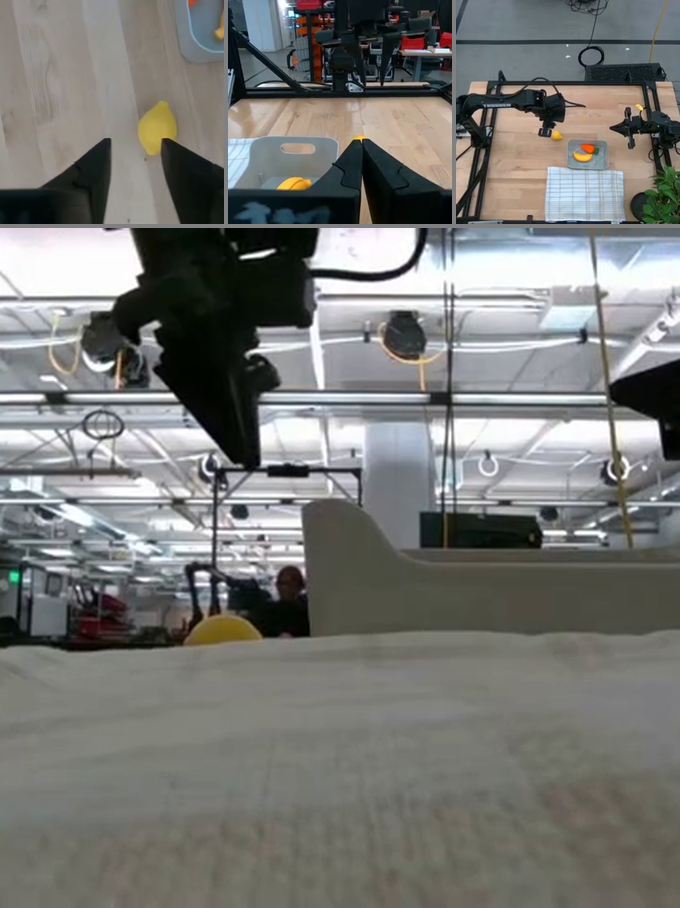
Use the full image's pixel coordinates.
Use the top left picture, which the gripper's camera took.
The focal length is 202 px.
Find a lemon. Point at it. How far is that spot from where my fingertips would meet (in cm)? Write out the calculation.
Where the fingertips would meet: at (138, 149), depth ~ 11.0 cm
Lemon: at (156, 127), depth ~ 21.5 cm
Forward = object depth - fingertip depth = 21.5 - 11.0 = 10.5 cm
Right of the fingertips ~ 2.9 cm
Down from the fingertips ~ -0.5 cm
Distance = sqrt(forward**2 + right**2 + down**2) = sqrt(10.5**2 + 2.9**2 + (-0.5)**2) = 10.9 cm
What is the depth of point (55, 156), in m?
0.269
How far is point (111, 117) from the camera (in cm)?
25.9
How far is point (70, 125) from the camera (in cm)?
26.5
